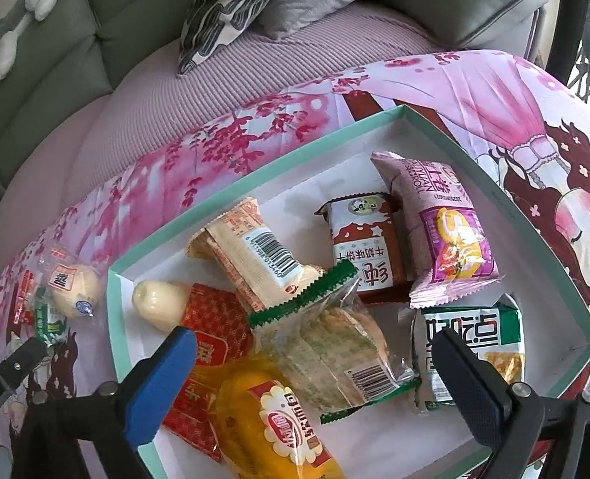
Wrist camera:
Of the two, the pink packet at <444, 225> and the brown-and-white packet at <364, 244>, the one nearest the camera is the pink packet.
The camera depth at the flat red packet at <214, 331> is 17.7 centimetres.
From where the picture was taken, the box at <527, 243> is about 13.8 centimetres away.
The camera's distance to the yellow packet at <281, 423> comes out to 11.1 centimetres.
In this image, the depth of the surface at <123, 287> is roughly 21.6 centimetres.
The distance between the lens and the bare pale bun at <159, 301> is 17.7 centimetres.
